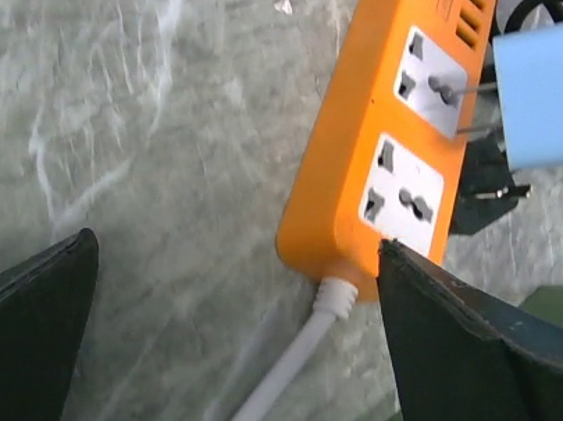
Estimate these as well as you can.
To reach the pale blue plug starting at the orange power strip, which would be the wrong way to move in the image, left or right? left
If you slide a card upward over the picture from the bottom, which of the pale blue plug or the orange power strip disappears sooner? the orange power strip
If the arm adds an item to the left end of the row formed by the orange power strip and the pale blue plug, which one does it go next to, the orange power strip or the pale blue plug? the orange power strip
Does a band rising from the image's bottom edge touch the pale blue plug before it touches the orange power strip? no
